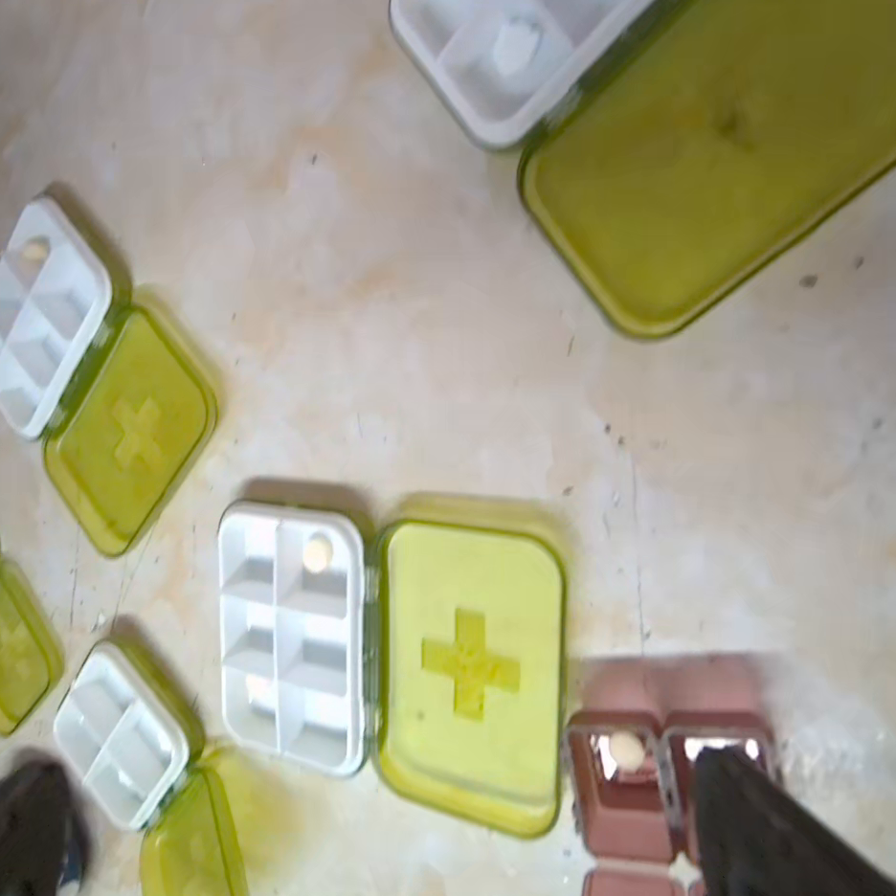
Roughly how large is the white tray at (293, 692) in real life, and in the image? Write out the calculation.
Real span ≈ 9.3 cm
Edge pixels: (291, 508), (291, 758)
Span in the image = 758 - 508 = 250 px
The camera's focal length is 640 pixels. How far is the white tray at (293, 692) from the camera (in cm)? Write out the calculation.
Depth = focal length × real span / span in the image = 640 × 9.3 / 250 = 23.8 cm
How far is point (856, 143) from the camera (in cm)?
17.0
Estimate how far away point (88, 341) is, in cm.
29.1
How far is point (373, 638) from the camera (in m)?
0.24
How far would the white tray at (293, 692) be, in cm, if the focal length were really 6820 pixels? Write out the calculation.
Depth = focal length × real span / span in the image = 6820 × 9.3 / 250 = 253.7 cm
